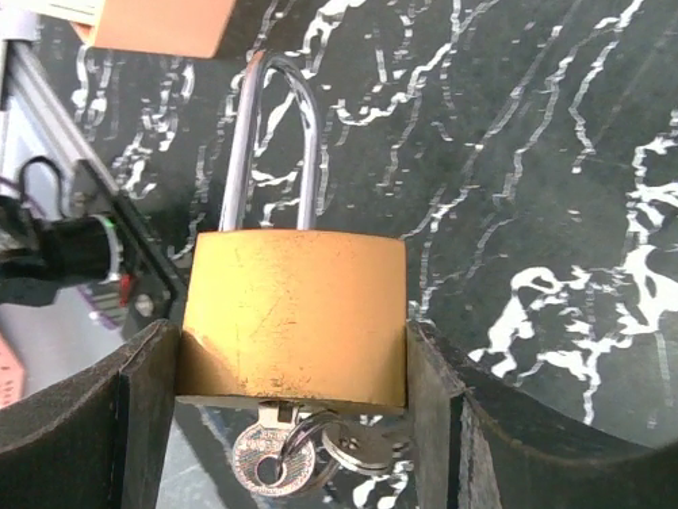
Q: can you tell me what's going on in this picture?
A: a black gripper is holding a brass padlock with keys hanging from it, over a dark surface with white marble-like veins.
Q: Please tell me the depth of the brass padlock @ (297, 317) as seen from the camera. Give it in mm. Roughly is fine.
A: The z-distance from the camera to the brass padlock @ (297, 317) is 144 mm.
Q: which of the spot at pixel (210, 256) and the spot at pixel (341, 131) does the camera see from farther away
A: Of the two, the spot at pixel (210, 256) and the spot at pixel (341, 131), the farther is the spot at pixel (341, 131).
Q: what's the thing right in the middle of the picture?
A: it's a brass padlock with a silver shackle.
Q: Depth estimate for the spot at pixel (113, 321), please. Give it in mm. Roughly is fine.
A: The range from the camera to the spot at pixel (113, 321) is 585 mm.
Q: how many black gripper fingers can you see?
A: there are two black gripper fingers.
